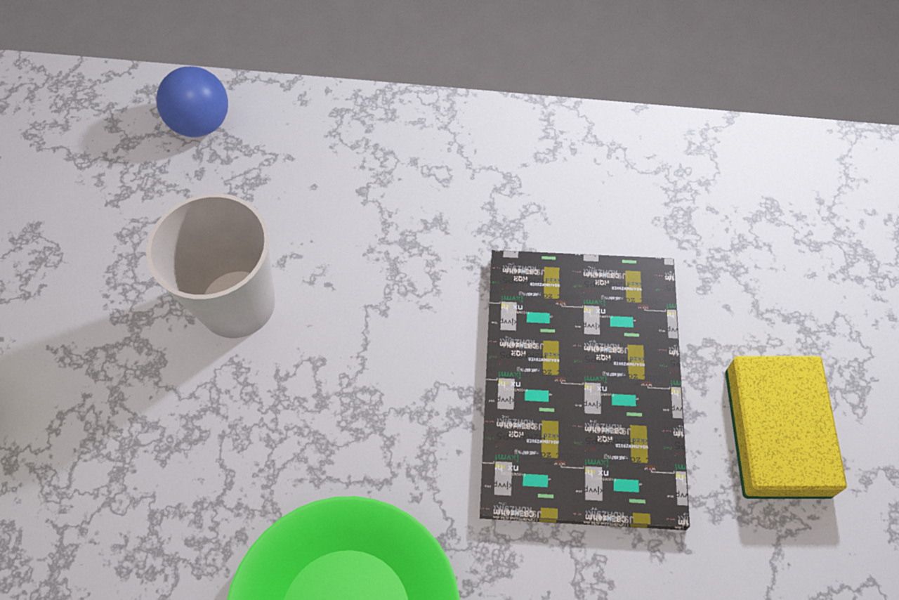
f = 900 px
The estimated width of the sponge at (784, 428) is 6.6 cm.
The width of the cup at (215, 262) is 10.3 cm.
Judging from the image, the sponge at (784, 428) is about 9.7 cm long.
